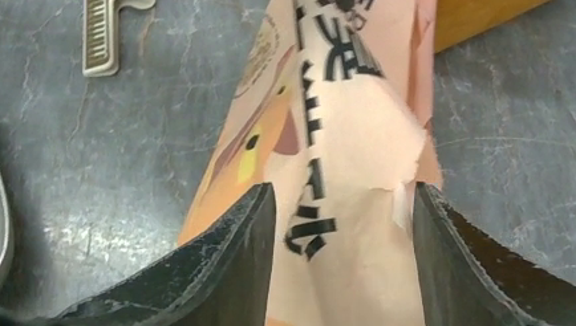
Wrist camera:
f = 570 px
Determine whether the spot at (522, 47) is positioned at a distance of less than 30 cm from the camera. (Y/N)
N
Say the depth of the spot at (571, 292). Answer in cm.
8 cm
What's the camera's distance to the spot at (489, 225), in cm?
35 cm
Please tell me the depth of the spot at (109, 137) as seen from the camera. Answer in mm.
353 mm
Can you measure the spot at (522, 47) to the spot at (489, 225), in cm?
15 cm
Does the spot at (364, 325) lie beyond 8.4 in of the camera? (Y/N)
N
